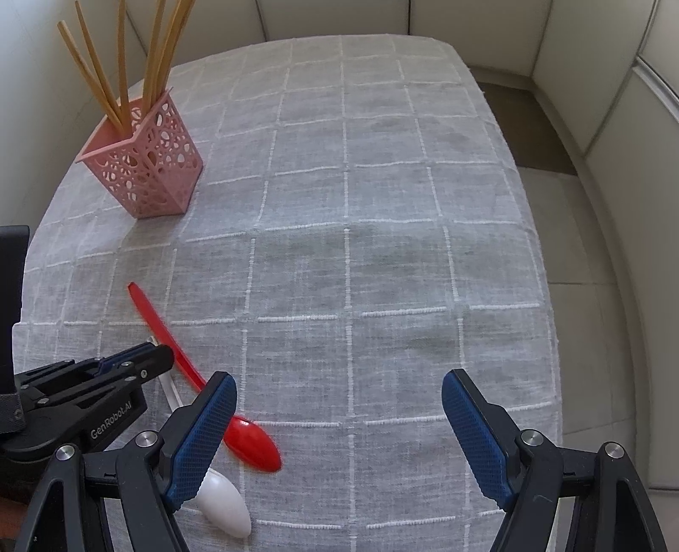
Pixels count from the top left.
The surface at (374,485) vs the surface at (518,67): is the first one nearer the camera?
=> Yes
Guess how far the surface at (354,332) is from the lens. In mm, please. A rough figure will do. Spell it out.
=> One hundred ninety-nine millimetres
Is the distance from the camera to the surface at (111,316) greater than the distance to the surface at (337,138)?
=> No
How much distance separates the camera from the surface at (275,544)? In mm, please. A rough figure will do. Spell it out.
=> One hundred fifty millimetres
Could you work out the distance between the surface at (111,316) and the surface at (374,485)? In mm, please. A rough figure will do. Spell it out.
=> Two hundred forty-one millimetres
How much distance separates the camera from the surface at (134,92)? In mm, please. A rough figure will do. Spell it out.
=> Three hundred eighty-seven millimetres
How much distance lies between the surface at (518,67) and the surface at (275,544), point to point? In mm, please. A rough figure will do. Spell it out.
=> One thousand one hundred thirty millimetres
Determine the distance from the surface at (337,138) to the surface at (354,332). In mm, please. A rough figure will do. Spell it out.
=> One hundred eighty-four millimetres
